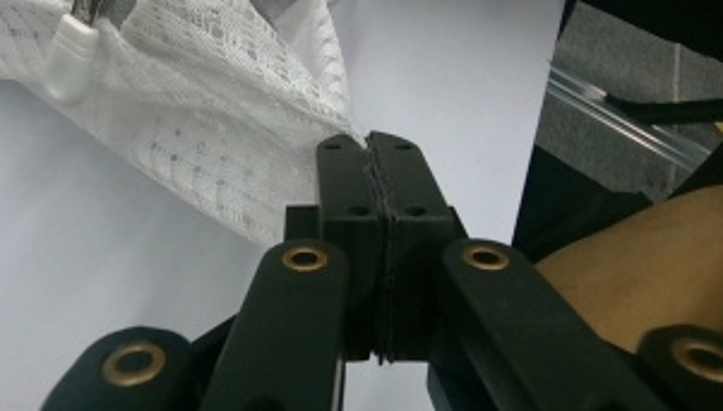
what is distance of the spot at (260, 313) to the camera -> Roughly 6.7 cm.
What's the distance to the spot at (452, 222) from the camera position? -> I'd say 8.8 cm.
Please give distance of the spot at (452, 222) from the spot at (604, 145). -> Roughly 118.6 cm in a straight line.
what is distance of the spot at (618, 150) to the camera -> It's about 116.0 cm away.
